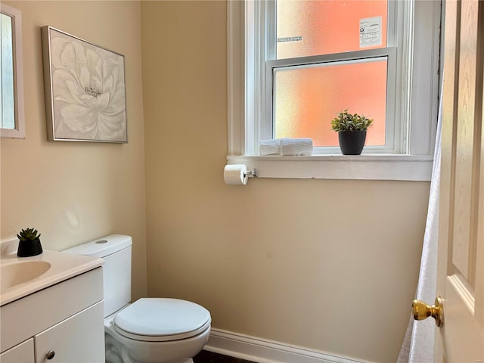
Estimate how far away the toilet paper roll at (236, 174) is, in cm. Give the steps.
Endpoints: (223, 176), (248, 176)
Actual span ~ 12.8 cm
Span in pixels = 248 - 223 = 25 px
Focal length ~ 340 px
Depth = focal length * actual span / span in pixels = 340 * 12.8 / 25 = 174.1 cm
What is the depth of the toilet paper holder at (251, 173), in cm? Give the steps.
Endpoints: (244, 173), (258, 173)
Actual span ~ 7.6 cm
Span in pixels = 258 - 244 = 14 px
Depth = focal length * actual span / span in pixels = 340 * 7.6 / 14 = 184.6 cm
